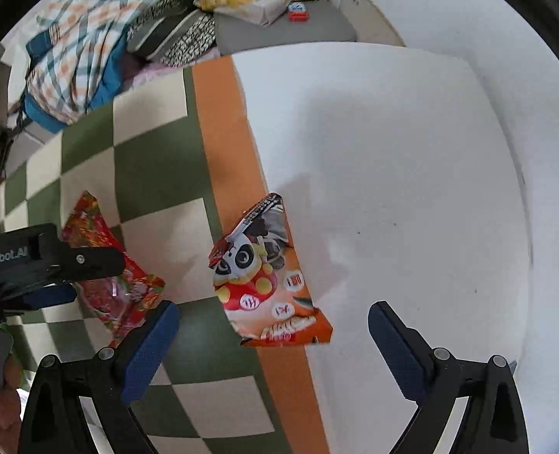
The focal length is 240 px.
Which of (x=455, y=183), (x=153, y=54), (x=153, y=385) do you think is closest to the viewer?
(x=153, y=385)

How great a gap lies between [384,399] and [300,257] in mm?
177

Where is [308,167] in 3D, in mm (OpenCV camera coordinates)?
(23, -47, 182)

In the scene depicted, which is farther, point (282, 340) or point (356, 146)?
point (356, 146)

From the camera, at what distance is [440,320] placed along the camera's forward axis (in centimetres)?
18.4

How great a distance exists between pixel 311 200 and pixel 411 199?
3.66 inches

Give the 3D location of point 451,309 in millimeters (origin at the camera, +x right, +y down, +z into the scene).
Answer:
(177, 82, 186)

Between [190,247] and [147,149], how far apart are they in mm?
95

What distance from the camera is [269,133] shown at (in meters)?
0.182

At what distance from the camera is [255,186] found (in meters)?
0.179

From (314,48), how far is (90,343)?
37.6cm

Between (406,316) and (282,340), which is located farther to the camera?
(406,316)

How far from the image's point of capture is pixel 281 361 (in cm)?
17.4

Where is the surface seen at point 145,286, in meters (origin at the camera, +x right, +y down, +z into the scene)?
(-0.097, 0.043, 0.149)

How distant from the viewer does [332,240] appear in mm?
181

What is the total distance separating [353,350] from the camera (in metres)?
0.178

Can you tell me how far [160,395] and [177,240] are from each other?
15.6cm

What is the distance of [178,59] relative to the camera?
54.7cm

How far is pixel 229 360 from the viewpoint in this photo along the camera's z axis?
6.75 inches

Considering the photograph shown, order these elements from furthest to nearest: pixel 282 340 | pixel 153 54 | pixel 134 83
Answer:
pixel 134 83 > pixel 153 54 > pixel 282 340

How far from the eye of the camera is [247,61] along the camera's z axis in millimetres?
184

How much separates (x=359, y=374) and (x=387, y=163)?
190 mm

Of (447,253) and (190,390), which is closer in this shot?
(190,390)
